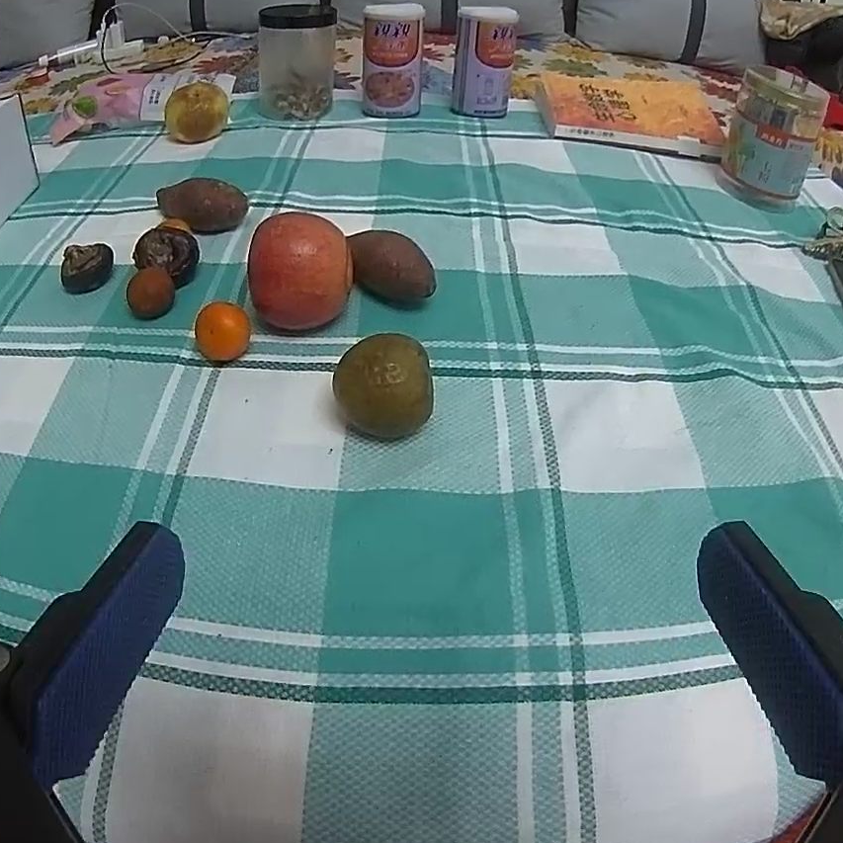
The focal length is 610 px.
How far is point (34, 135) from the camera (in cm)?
59.2
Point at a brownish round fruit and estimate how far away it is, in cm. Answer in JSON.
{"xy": [150, 293], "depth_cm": 34.0}
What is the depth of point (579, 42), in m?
1.326
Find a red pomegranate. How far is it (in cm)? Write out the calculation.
Position in the image: (298, 262)
Edge pixels: (300, 212), (300, 330)
Size in the image = 330 − 212 = 118 px
Actual size ≈ 6.5 cm
Distance = focal length × actual size / size in the image = 610 × 6.5 / 118 = 33.6 cm
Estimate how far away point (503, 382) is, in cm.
32.8
